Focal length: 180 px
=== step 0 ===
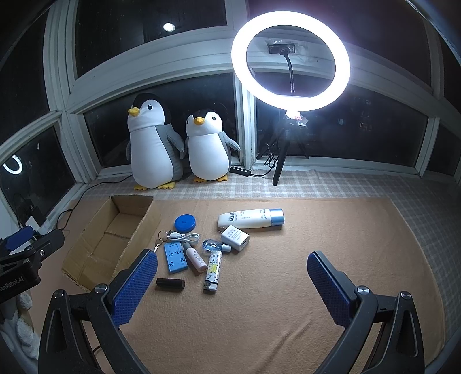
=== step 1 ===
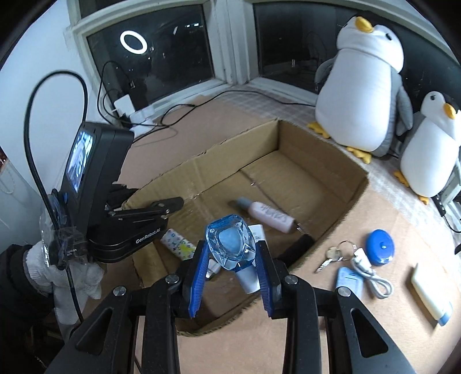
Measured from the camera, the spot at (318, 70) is 0.27 meters away.
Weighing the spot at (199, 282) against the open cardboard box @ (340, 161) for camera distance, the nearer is the spot at (199, 282).
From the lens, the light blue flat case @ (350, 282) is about 0.16 meters away.
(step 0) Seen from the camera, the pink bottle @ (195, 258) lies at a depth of 0.31 meters.
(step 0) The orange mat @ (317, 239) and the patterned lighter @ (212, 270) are 0.23 meters apart.
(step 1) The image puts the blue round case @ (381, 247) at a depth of 0.16 meters.
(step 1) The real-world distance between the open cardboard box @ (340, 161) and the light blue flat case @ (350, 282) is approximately 0.15 meters.
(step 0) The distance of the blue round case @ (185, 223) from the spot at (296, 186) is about 0.32 meters.
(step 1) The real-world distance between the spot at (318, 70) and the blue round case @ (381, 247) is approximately 0.35 meters.
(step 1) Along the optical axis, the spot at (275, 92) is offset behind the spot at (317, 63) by 0.13 meters.
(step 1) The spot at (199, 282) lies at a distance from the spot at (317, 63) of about 0.53 meters.
